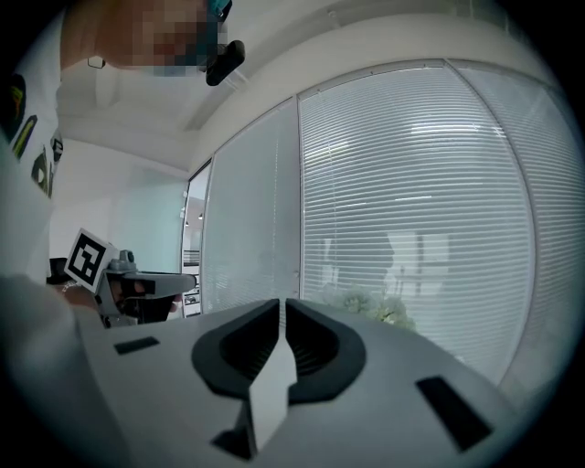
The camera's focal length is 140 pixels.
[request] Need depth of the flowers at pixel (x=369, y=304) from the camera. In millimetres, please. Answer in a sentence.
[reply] The distance from the camera to the flowers at pixel (x=369, y=304) is 460 mm.
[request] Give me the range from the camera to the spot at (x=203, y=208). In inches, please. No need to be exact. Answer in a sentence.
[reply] The distance from the camera to the spot at (x=203, y=208) is 50 in.
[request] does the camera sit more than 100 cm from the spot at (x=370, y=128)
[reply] No.
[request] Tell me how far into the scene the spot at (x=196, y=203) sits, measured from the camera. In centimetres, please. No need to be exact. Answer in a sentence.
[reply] The estimated depth of the spot at (x=196, y=203) from the camera is 190 cm.
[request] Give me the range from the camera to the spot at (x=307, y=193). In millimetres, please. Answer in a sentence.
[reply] The distance from the camera to the spot at (x=307, y=193) is 670 mm.
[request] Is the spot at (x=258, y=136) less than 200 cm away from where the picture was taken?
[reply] Yes.
